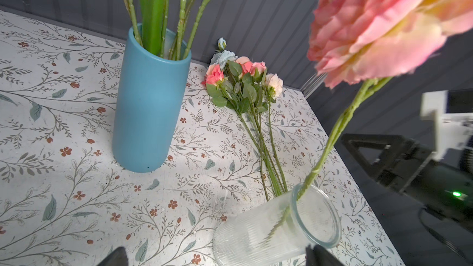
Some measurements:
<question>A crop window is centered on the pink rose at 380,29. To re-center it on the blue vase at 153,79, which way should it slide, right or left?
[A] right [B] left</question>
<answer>B</answer>
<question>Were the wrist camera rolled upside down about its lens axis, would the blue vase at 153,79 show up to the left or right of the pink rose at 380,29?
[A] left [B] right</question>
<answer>B</answer>
